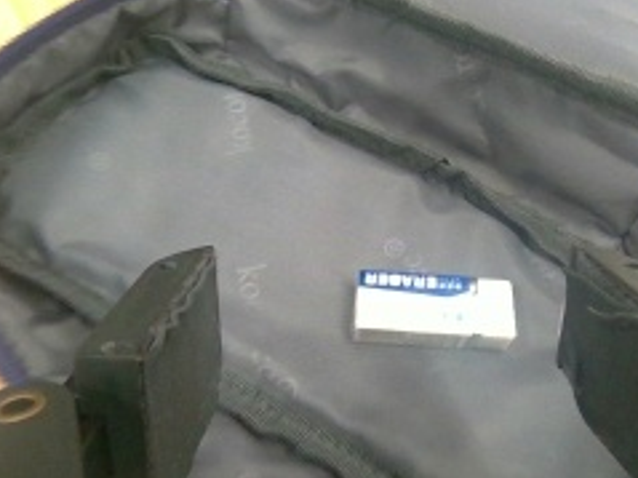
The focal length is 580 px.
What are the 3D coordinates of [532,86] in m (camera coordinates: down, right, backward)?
(-0.045, 0.064, -0.171)

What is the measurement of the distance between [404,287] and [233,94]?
9.1cm

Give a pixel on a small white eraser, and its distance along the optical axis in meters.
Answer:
(433, 308), 0.156 meters

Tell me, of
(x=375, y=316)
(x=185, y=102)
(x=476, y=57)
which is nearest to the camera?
(x=375, y=316)

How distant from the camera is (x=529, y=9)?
18.3 centimetres

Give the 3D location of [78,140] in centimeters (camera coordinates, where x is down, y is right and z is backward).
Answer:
(-3.1, -7.6, -18.8)

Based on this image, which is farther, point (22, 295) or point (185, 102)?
point (185, 102)

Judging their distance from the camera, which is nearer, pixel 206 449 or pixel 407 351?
pixel 206 449

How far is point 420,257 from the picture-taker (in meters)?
0.17

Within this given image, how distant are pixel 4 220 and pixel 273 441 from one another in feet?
0.33

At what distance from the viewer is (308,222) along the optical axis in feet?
0.59

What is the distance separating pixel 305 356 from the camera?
0.515 ft

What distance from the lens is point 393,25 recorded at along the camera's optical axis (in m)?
0.18

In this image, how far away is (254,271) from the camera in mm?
171

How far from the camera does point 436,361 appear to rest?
0.16 m

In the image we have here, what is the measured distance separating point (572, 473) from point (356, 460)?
0.181 ft

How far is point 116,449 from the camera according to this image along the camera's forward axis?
0.07 m

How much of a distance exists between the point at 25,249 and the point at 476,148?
0.14m
